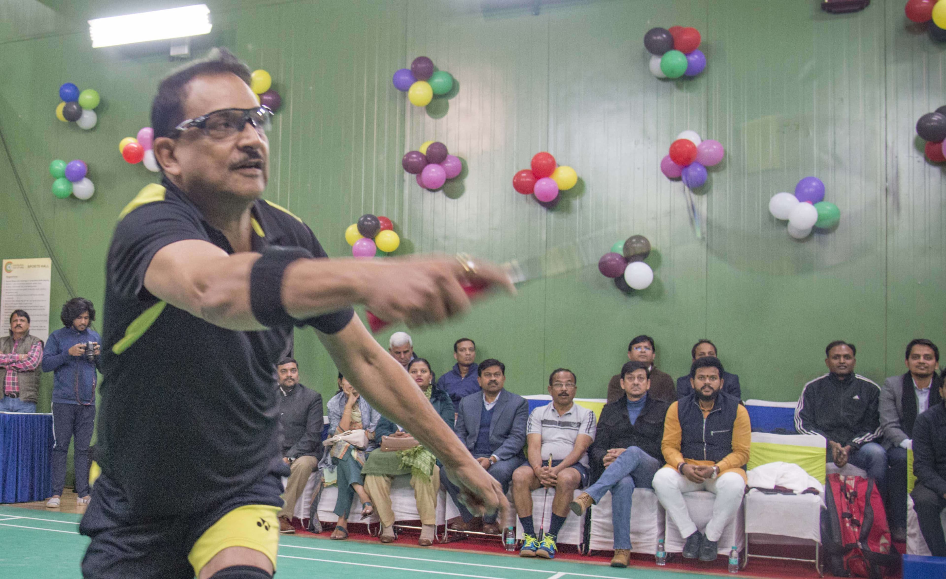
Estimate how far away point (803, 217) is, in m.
8.117
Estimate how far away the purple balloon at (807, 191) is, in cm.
824.2
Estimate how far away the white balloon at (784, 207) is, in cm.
829.7
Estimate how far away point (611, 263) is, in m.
8.727
